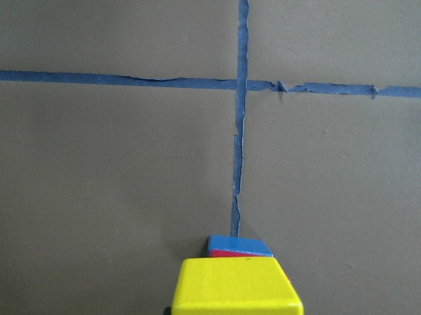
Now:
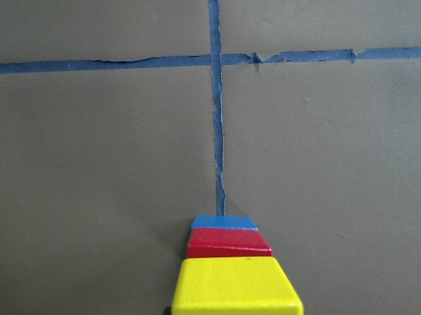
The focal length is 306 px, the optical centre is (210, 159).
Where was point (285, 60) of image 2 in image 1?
[308, 90]
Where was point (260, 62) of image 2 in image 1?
[284, 90]
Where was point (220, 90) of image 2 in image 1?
[243, 114]
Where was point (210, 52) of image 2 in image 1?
[236, 77]
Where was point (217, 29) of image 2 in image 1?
[245, 55]
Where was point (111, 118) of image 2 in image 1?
[136, 133]
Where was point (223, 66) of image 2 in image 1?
[248, 92]
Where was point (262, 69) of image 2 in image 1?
[285, 98]
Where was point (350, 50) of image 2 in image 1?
[372, 86]
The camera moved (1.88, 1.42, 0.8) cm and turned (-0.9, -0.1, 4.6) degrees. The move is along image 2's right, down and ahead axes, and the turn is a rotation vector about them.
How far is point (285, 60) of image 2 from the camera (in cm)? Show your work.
In image 1: (308, 90)
Lens distortion: small
With the camera's turn undone = (308, 90) rotated by (0.9, 0.1, -4.6) degrees = (303, 77)
Disparity in x = 303 - 285 = 18 px
Pixels from centre = 303 - 210 = 93 px
Depth = (focal length × move right - pixels from centre × move ahead) / disparity = (306 × 1.88 - 93 × 0.8) / 18 = (575.28 - 74.4) / 18 = 500.88 / 18 = 27.8 cm
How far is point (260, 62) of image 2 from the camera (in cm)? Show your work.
In image 1: (284, 90)
Lens distortion: small
With the camera's turn undone = (284, 90) rotated by (0.9, 0.1, -4.6) degrees = (279, 79)
Disparity in x = 279 - 260 = 19 px
Pixels from centre = 279 - 210 = 69 px
Depth = (focal length × move right - pixels from centre × move ahead) / disparity = (306 × 1.88 - 69 × 0.8) / 19 = (575.28 - 55.2) / 19 = 520.08 / 19 = 27.4 cm
